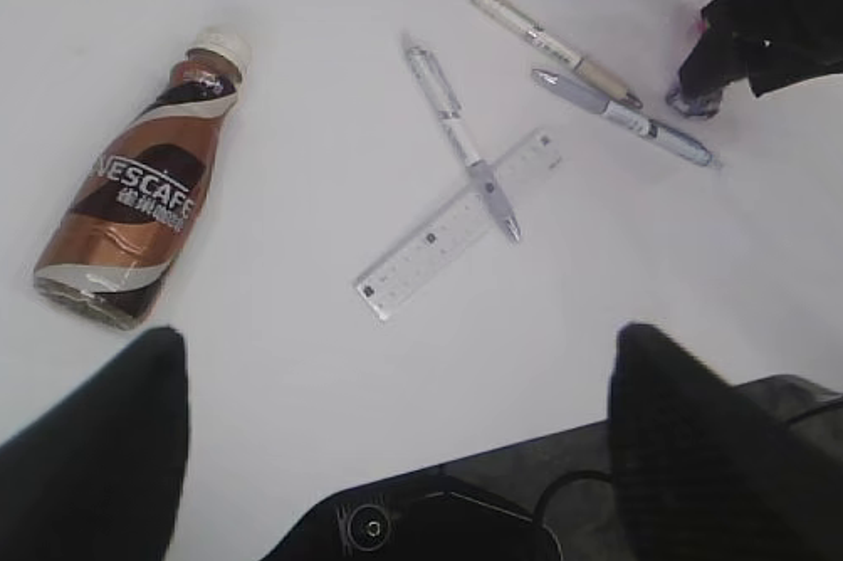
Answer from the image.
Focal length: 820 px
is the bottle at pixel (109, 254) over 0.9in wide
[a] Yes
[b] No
a
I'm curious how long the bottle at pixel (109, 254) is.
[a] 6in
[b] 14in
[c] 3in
a
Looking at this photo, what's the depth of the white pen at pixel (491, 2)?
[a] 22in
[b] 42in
a
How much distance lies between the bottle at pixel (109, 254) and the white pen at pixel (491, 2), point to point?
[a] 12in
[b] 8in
a
